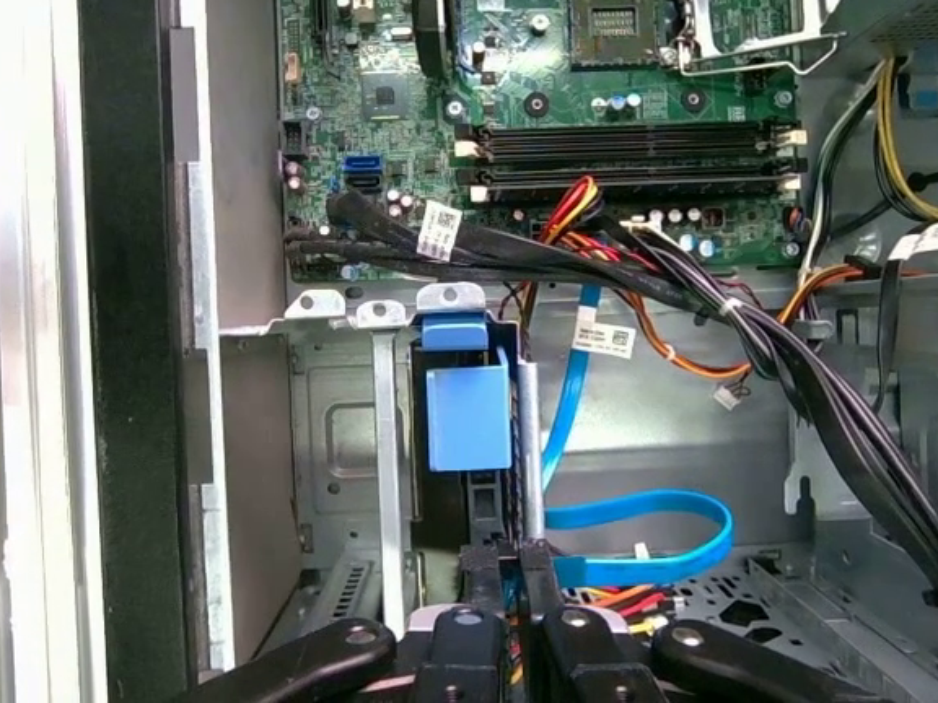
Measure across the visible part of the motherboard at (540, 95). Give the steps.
True size: about 24.2 cm
Edge pixels: (282, 95), (795, 95)
Size in pixels = 795 - 282 = 513 px
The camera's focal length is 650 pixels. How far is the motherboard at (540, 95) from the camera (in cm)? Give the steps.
Depth = focal length * true size / size in pixels = 650 * 24.2 / 513 = 30.7 cm
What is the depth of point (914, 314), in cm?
23.0
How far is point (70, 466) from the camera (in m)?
0.319
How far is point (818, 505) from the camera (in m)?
0.264
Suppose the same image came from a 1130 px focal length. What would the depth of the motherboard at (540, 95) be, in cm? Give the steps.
Depth = focal length * true size / size in pixels = 1130 * 24.2 / 513 = 53.3 cm
